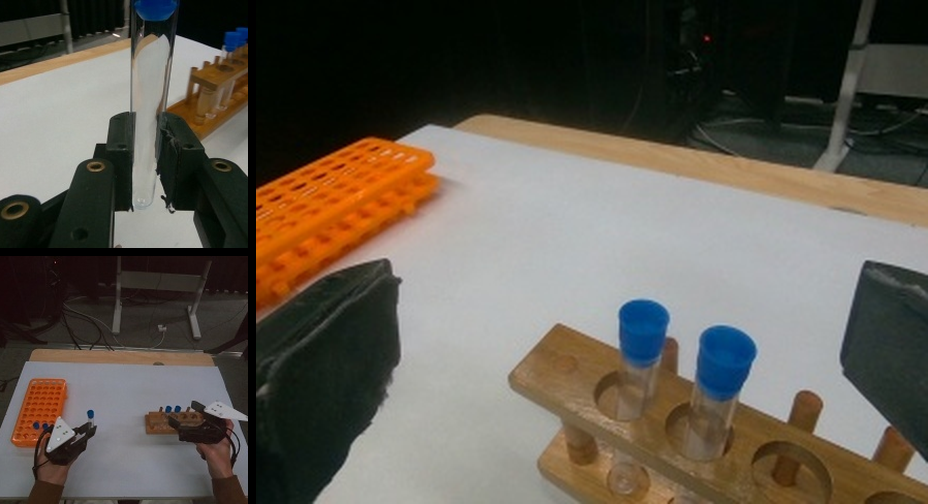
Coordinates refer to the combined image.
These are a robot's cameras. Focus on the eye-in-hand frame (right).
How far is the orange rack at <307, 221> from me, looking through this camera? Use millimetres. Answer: 375
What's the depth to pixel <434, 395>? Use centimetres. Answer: 28.1
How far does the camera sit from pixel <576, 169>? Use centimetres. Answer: 49.8
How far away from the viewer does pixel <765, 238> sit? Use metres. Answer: 0.369
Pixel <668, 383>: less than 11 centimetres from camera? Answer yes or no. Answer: No
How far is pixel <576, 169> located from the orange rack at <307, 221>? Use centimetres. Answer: 26.4
